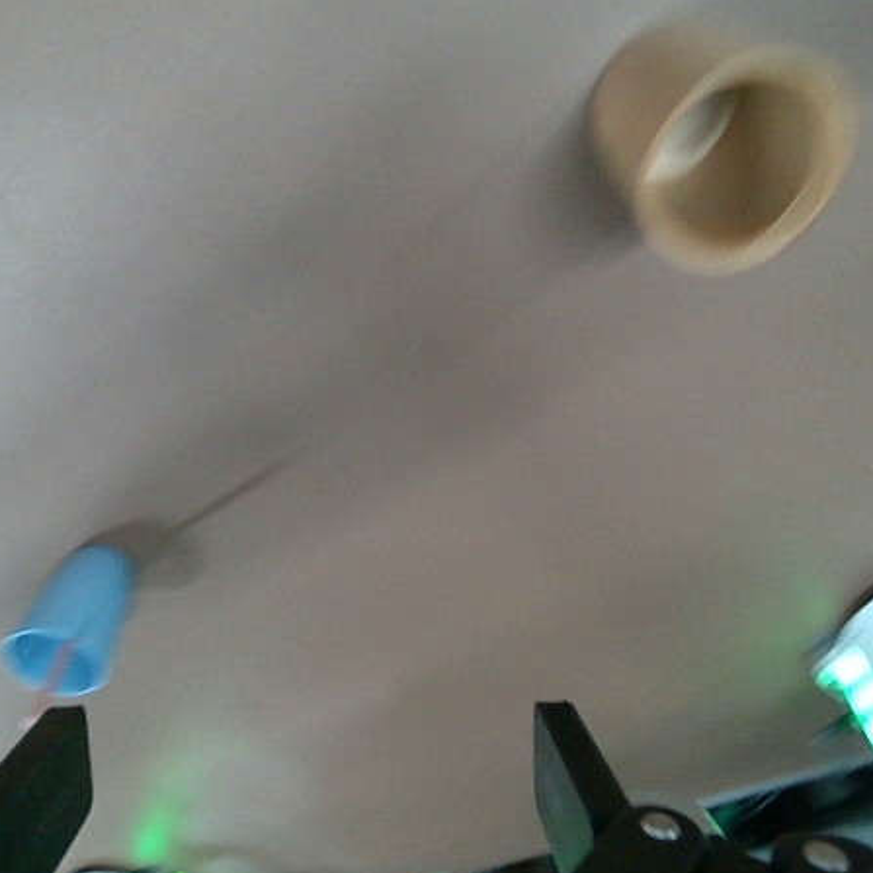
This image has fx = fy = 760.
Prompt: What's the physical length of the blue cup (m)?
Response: 0.124

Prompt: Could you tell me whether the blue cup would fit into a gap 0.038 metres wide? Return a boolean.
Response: false

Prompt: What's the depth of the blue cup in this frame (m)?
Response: 0.567

